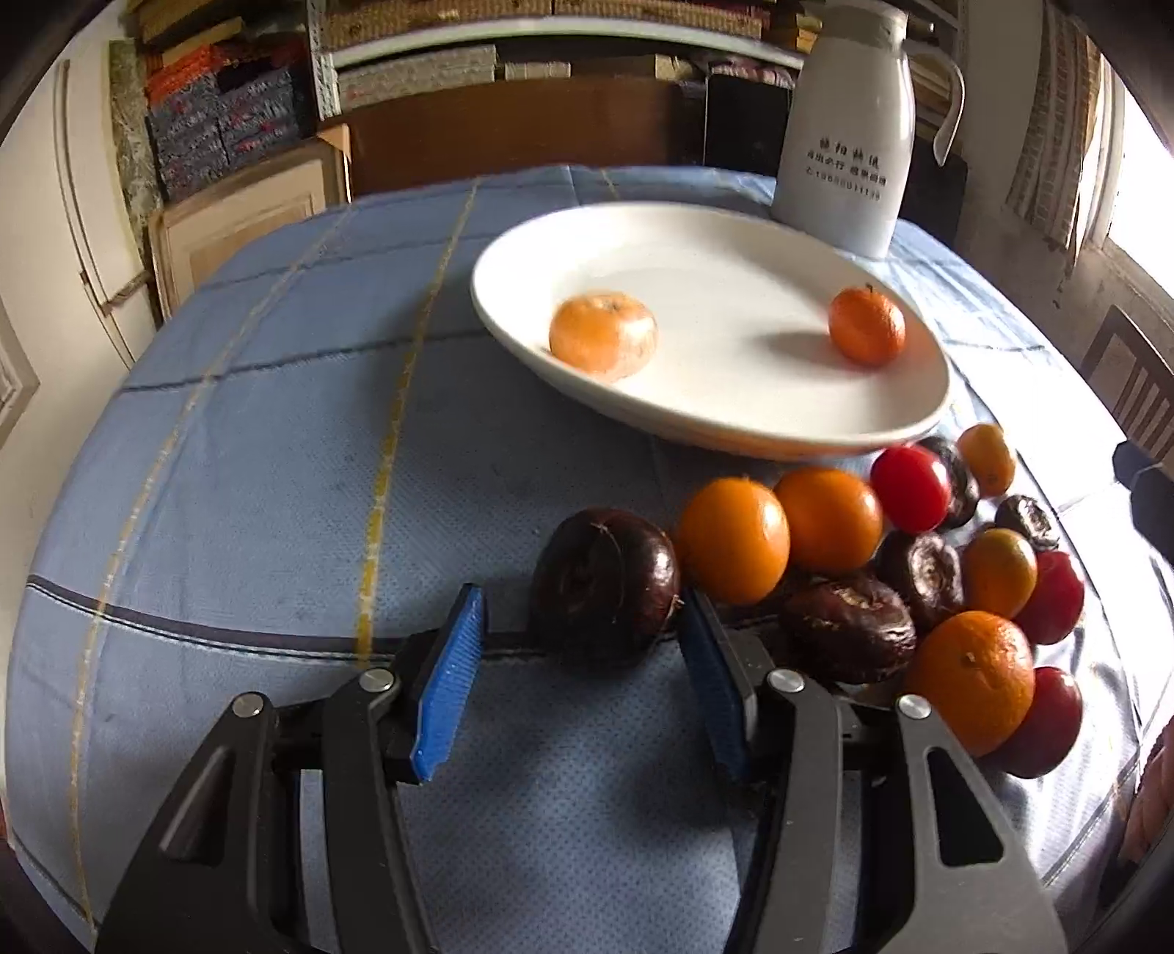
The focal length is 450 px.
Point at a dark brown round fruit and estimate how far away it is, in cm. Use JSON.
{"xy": [604, 577], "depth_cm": 10.6}
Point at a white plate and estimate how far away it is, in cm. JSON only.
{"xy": [734, 434], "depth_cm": 12.9}
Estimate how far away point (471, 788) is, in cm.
9.9
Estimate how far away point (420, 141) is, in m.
0.804
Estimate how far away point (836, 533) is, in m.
0.121
